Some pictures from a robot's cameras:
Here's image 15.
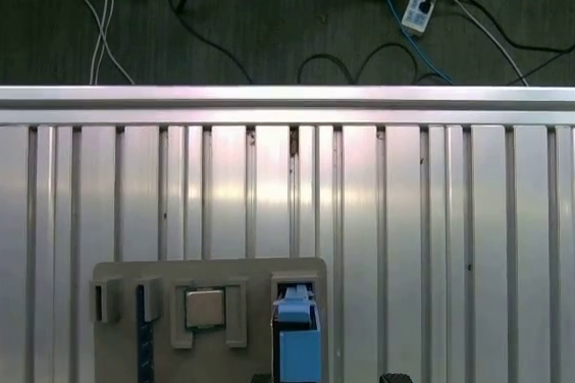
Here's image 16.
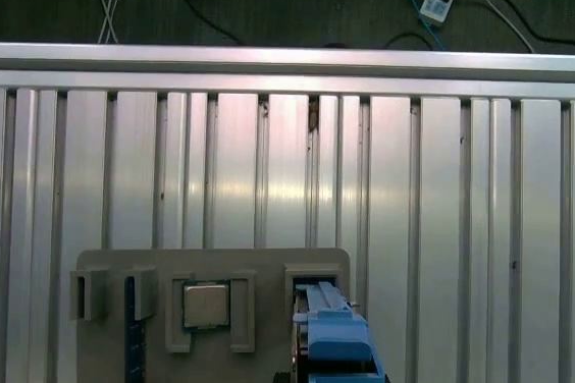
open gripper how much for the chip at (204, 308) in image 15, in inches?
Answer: 1.3 inches.
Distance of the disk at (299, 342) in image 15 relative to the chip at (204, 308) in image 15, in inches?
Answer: 6.4 inches.
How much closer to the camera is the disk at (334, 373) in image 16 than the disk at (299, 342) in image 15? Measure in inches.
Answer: 3.6 inches.
